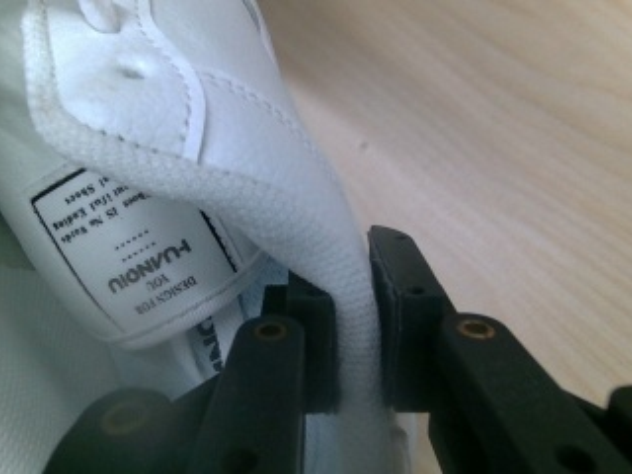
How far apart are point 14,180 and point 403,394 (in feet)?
0.303

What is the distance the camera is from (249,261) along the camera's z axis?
104mm

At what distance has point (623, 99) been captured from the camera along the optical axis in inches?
7.54

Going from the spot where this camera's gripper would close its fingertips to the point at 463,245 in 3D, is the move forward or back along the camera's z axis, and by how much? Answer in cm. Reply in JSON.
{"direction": "forward", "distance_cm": 7.7}

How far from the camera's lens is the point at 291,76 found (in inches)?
7.75

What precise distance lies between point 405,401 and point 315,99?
148mm

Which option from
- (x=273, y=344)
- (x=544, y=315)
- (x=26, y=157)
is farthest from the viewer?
(x=544, y=315)

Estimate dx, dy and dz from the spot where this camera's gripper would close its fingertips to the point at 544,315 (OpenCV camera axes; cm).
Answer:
(9.2, 2.8, 7.5)

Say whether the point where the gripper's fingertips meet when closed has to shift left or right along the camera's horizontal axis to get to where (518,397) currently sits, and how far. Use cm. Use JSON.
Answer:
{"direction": "right", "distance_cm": 1.9}

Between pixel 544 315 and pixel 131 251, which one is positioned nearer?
pixel 131 251

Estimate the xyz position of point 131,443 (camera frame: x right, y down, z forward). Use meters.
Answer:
(-0.023, 0.026, 0.053)

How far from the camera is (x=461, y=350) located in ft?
0.221

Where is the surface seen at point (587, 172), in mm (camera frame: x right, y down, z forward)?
(120, -28, 190)

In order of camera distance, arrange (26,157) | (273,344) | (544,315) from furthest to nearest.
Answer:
1. (544,315)
2. (26,157)
3. (273,344)

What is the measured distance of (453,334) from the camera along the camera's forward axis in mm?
71

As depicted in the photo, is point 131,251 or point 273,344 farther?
point 131,251

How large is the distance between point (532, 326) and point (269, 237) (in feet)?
0.505

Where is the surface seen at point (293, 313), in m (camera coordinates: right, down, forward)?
(-0.004, 0.014, 0.080)

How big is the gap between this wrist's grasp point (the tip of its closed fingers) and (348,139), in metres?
0.096

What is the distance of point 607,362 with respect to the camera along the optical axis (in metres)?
0.186

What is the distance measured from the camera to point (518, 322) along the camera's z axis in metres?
0.187

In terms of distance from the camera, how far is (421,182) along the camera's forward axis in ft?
0.630

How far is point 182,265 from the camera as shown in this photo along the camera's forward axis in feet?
0.314

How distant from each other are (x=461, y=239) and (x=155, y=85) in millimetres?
150

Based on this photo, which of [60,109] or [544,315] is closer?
[60,109]

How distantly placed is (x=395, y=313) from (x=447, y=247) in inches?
4.67

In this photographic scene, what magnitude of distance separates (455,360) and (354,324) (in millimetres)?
24
